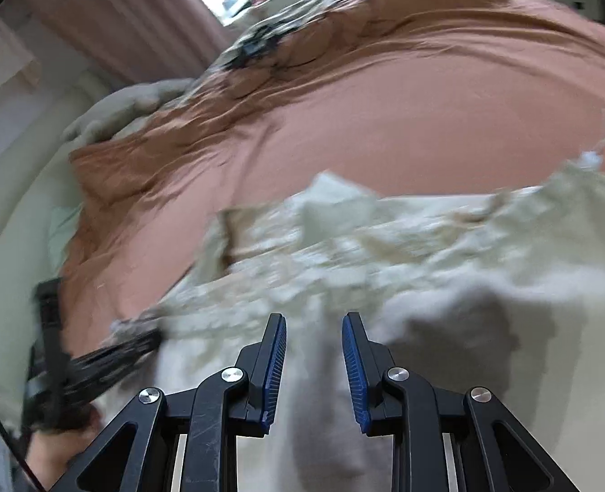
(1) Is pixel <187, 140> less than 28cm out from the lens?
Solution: No
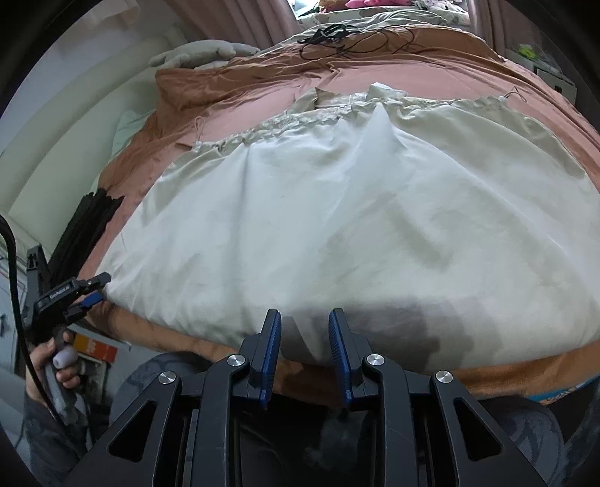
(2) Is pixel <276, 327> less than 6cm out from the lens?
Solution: No
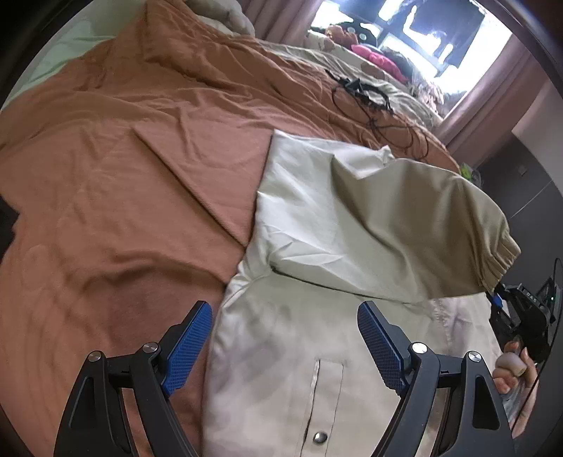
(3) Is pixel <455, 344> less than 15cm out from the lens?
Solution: No
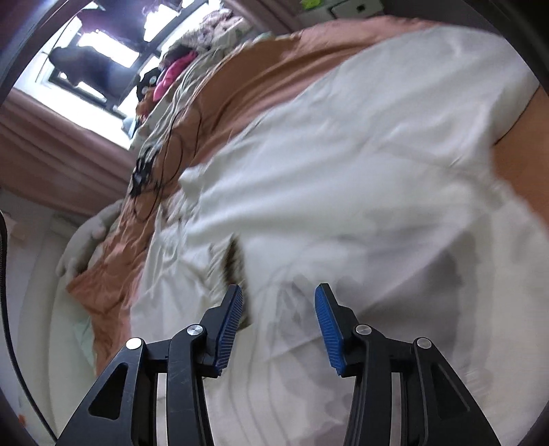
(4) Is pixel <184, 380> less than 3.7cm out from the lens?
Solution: No
